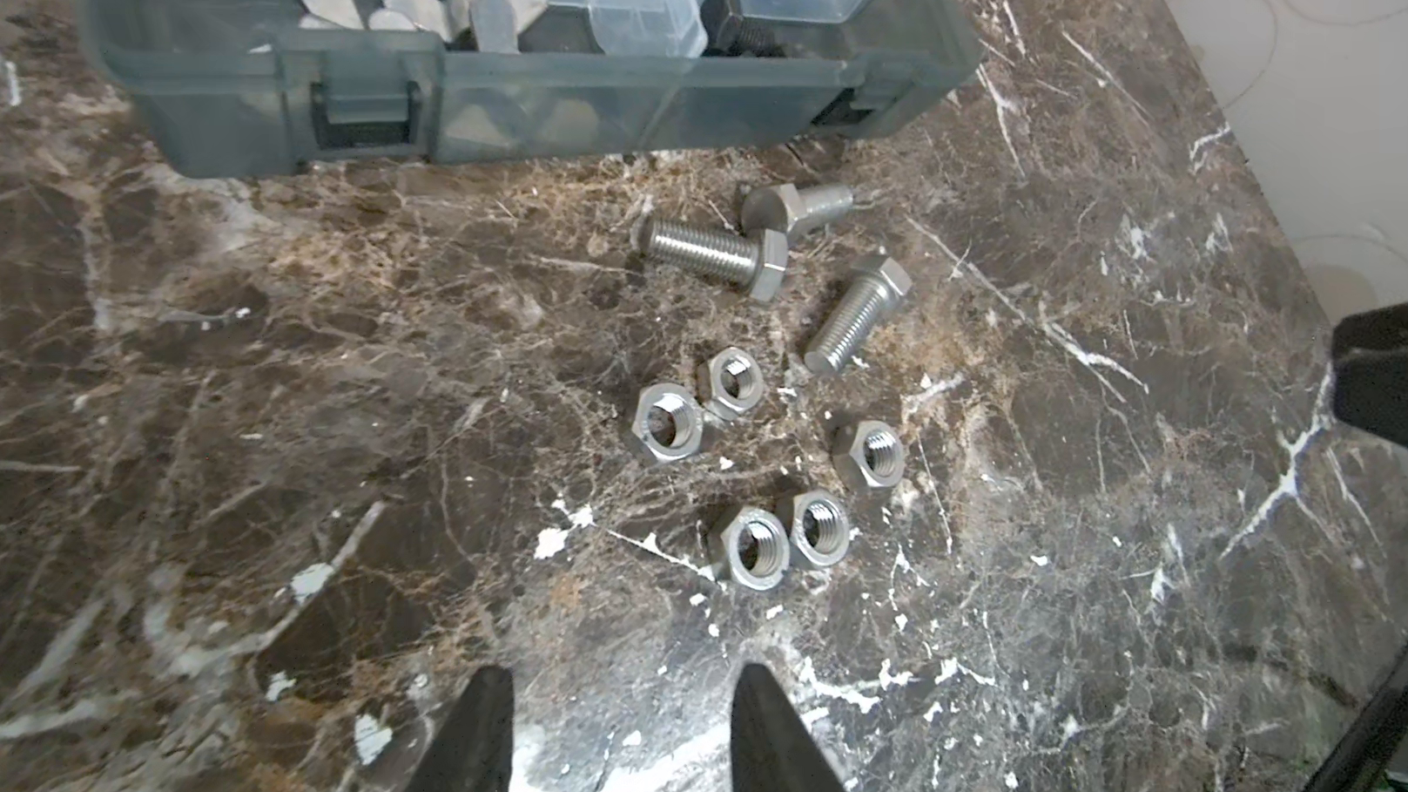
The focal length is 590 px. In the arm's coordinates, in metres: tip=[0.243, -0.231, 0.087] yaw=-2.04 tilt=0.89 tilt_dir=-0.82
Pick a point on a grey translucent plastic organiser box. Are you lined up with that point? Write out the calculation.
Grey translucent plastic organiser box: pixel (604, 104)
Spot straight below the gripper: (511, 655)
Offset right in the image ≈ 0.011 m
Offset up in the image ≈ 0.149 m
Image right, in the arm's axes = (cos(yaw), sin(yaw)) = (cos(-2.04), sin(-2.04)) = (-0.452, -0.892)
Image up, in the arm's axes = (-sin(yaw), cos(yaw)) = (0.892, -0.452)
Move = offset right × image right + offset up × image up = 0.011 × (-0.452, -0.892) + 0.149 × (0.892, -0.452) = (0.128, -0.077) m
Target = tip + move = (0.243, -0.231) + (0.128, -0.077) = (0.371, -0.308) m
Distance to move = √(0.128² + (-0.077)²) = 0.149 m
Lined up (within 0.02 m)? 0.149 ≥ 0.02, so no
